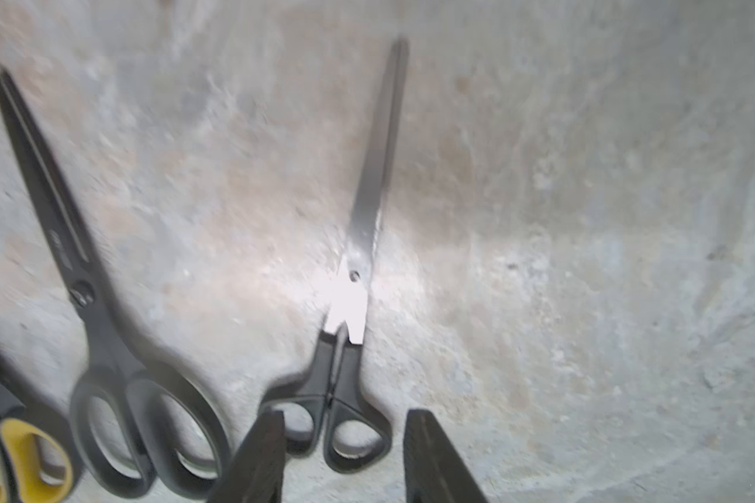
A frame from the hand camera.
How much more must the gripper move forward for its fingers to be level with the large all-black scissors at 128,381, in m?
About 0.050 m along the axis.
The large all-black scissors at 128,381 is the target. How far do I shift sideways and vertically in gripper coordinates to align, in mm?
Move the gripper 88 mm left and 43 mm down.
